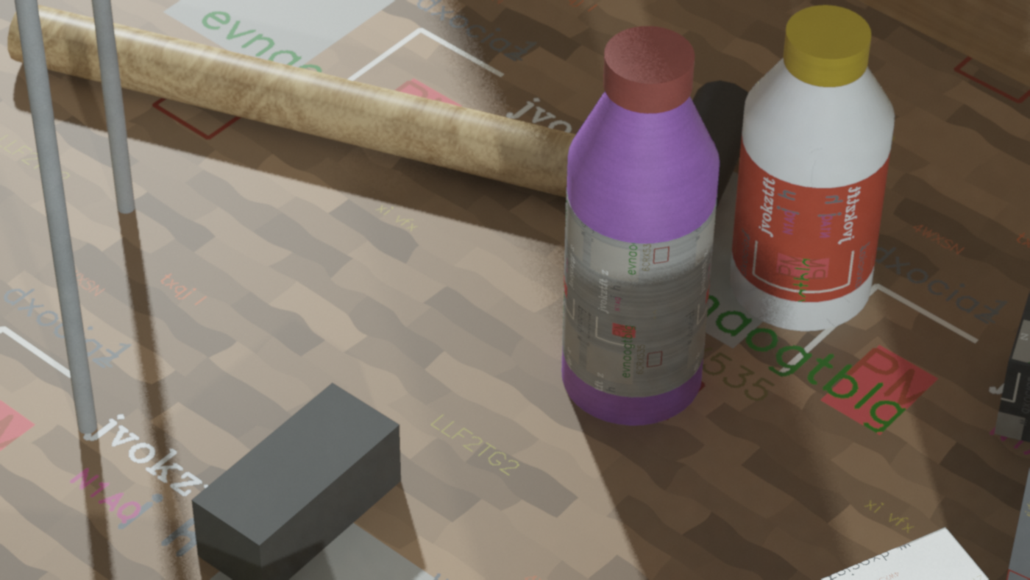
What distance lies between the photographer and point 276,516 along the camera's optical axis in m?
0.938

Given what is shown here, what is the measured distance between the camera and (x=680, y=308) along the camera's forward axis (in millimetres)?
973

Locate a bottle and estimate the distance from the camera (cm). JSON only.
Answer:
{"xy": [812, 177], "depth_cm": 99.1}

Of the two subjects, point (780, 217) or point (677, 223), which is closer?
point (677, 223)

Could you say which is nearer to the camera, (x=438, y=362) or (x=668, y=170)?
(x=668, y=170)

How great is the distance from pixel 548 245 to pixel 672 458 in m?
0.119

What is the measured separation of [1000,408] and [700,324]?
112mm

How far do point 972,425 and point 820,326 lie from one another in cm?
7.1

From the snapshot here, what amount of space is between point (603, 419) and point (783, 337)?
81 mm

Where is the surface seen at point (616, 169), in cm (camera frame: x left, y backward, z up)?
(-3.4, -93.2, 4.0)

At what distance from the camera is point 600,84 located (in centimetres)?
114.6

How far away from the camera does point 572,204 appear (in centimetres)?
95.6

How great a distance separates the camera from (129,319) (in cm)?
104.6

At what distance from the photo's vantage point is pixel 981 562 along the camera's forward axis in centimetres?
96.5

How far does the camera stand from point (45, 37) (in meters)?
1.130

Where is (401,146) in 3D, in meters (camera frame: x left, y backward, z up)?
(0.045, -1.097, 0.057)

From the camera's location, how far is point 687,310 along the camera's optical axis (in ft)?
3.205

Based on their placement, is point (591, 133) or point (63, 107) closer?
point (591, 133)
